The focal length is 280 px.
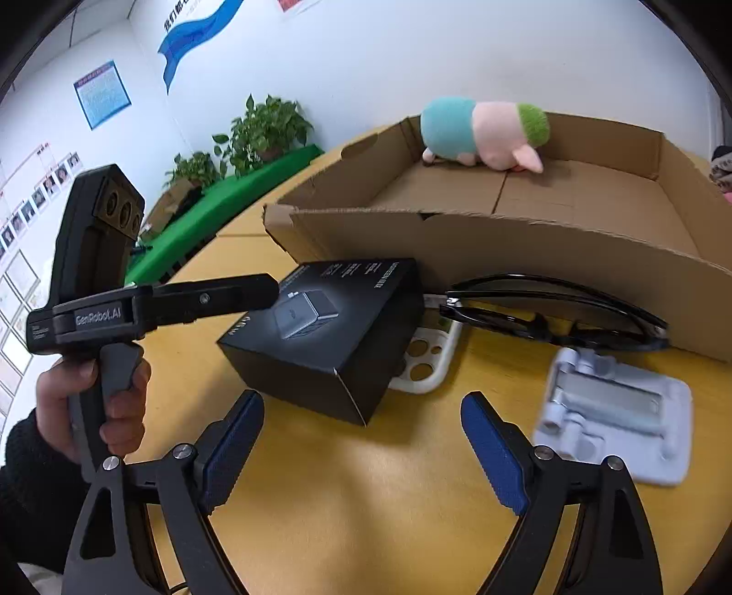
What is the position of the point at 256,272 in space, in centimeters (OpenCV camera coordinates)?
(-14.0, -5.5, 34.9)

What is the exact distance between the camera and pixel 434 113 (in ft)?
1.028

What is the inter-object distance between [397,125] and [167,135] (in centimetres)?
219.0

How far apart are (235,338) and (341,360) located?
7.6cm

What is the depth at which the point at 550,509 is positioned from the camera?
0.044 m

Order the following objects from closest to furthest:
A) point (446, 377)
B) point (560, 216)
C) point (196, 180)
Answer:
point (446, 377) → point (560, 216) → point (196, 180)

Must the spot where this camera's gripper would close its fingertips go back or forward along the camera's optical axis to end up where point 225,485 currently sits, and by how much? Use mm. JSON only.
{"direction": "back", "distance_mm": 62}

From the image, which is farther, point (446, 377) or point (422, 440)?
point (446, 377)

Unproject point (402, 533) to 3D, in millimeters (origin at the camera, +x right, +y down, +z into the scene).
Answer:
(20, 110, 106)

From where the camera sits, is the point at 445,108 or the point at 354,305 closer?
the point at 354,305

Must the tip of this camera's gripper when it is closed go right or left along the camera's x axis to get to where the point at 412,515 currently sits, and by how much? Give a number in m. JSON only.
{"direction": "right", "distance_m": 0.024}

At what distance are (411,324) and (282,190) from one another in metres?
0.569

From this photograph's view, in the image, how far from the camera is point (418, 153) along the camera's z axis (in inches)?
16.67

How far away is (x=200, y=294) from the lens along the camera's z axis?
11.4 cm

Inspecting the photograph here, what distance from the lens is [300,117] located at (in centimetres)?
101.1

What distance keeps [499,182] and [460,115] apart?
0.109 meters

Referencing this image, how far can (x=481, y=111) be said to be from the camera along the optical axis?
0.898ft

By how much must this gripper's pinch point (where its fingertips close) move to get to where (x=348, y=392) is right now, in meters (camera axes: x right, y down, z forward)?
(-0.008, 0.001, 0.001)

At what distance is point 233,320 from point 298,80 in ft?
3.900

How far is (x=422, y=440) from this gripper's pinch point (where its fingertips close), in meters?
0.048

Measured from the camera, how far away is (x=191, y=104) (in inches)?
48.23

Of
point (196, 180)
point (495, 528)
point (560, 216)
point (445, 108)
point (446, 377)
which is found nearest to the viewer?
point (495, 528)

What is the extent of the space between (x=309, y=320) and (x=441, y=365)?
8.3 centimetres

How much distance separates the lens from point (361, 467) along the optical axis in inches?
5.49

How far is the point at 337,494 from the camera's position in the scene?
0.131 meters

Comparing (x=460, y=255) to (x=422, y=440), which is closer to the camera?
(x=422, y=440)

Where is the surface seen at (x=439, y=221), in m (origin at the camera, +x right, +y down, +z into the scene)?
(0.044, -0.052, 0.148)
